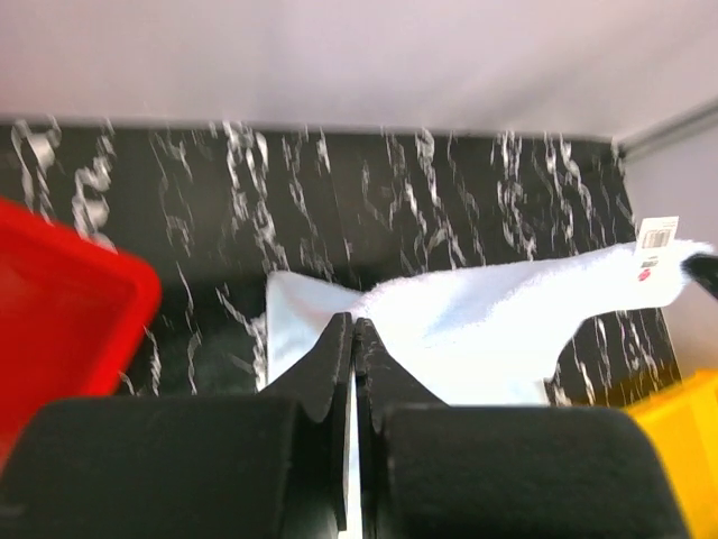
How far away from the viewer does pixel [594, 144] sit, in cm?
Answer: 67.1 cm.
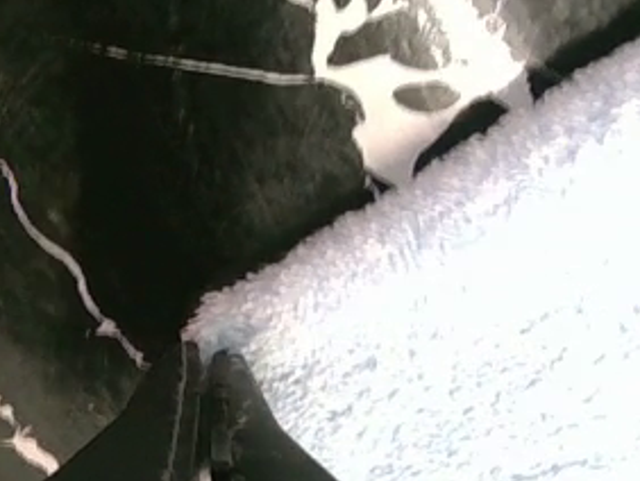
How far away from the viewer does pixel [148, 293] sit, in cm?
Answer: 14.7 cm.
